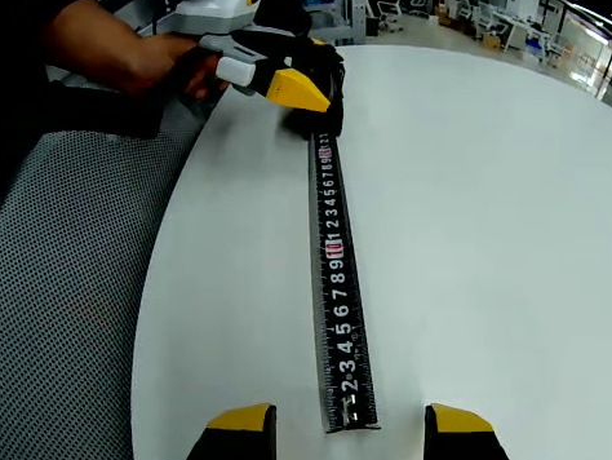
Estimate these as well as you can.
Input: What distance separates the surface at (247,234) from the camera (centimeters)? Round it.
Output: ~20 cm
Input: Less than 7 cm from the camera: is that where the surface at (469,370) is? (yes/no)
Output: no
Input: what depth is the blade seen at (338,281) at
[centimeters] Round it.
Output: ~15 cm
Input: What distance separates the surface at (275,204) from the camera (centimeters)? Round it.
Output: ~21 cm
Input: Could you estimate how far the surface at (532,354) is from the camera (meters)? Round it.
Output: ~0.11 m
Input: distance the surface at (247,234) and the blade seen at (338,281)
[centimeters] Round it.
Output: ~8 cm
